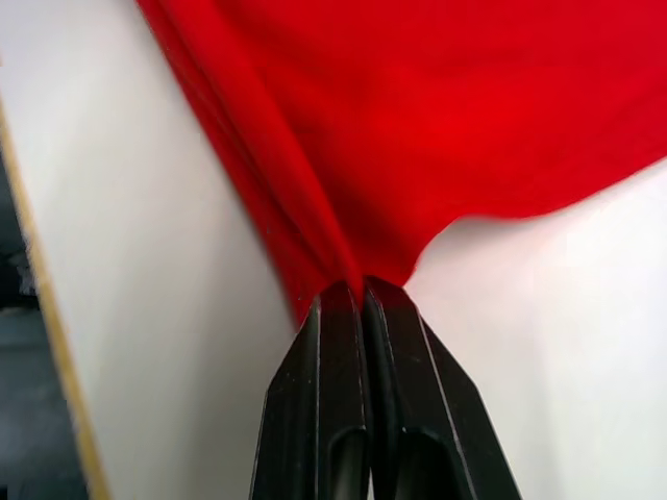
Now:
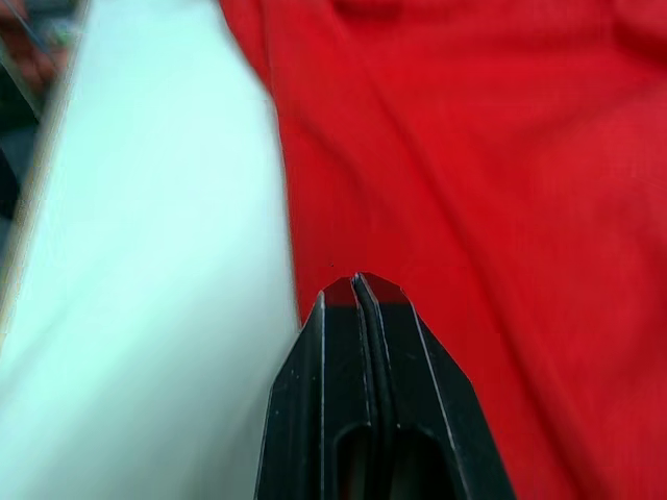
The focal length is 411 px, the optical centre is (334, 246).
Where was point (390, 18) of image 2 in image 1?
out of view
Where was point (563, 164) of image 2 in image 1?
out of view
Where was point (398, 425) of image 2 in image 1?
on the gripper
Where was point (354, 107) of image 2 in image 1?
out of view
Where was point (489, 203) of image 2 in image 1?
out of view
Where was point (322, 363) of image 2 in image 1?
on the gripper
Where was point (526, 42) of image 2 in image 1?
out of view
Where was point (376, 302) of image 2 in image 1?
on the gripper
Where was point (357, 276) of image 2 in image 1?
on the gripper
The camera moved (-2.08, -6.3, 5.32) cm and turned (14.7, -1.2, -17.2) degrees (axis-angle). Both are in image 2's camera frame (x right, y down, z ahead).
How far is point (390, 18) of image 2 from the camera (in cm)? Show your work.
Same point in image 1: out of view, so can't triangulate
Depth ≈ 20.9 cm
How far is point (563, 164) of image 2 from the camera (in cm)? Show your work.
Same point in image 1: out of view, so can't triangulate
Depth ≈ 14.9 cm
